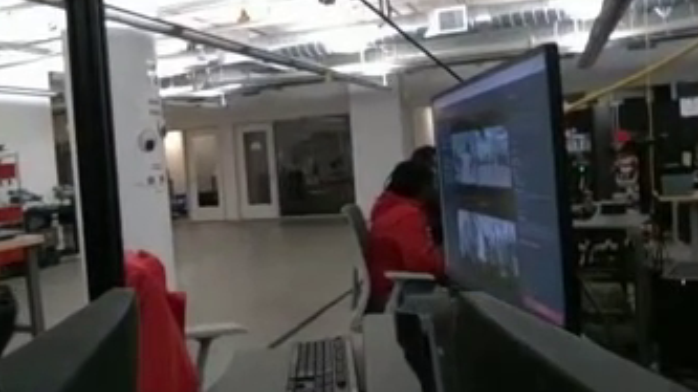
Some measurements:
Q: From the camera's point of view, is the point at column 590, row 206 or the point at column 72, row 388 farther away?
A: the point at column 590, row 206
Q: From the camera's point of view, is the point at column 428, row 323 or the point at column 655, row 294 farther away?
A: the point at column 655, row 294
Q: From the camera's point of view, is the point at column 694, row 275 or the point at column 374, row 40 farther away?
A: the point at column 374, row 40
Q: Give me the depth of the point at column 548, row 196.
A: 3.3 ft
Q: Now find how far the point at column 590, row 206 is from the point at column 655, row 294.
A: 3.0 ft
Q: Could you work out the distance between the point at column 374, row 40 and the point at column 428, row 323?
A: 16.6 ft
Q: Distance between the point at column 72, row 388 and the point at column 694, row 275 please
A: 14.7 ft
